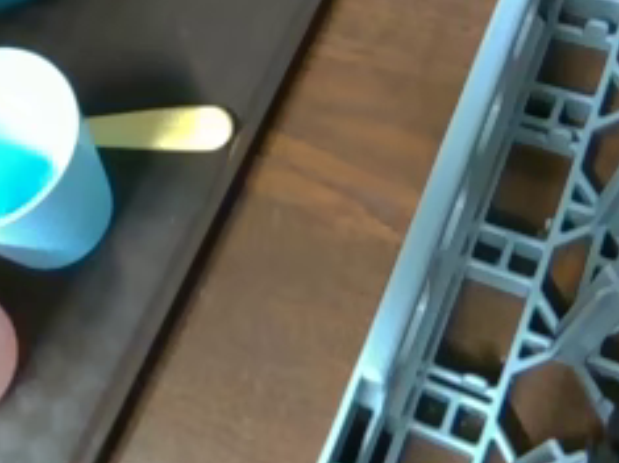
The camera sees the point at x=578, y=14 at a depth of 39.5 cm.
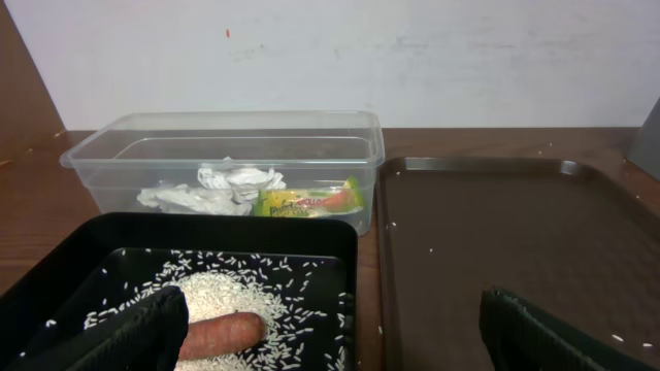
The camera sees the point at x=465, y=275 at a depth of 31.3 cm.
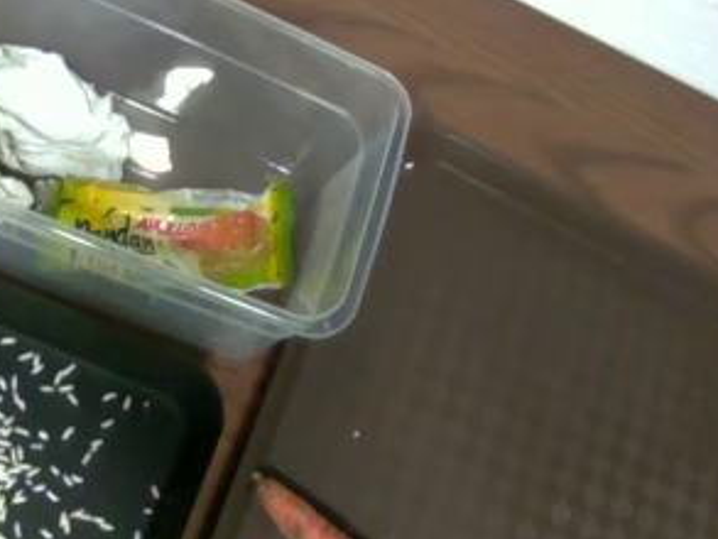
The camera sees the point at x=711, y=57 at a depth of 57.4 cm.
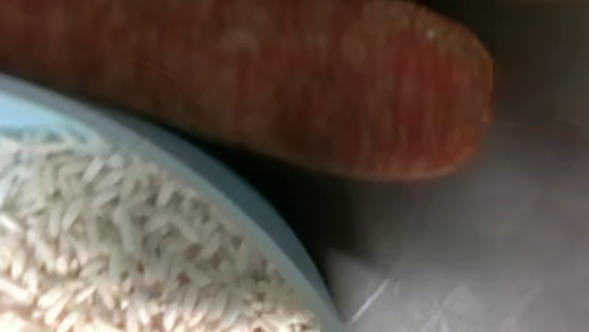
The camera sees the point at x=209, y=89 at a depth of 9.3 cm.
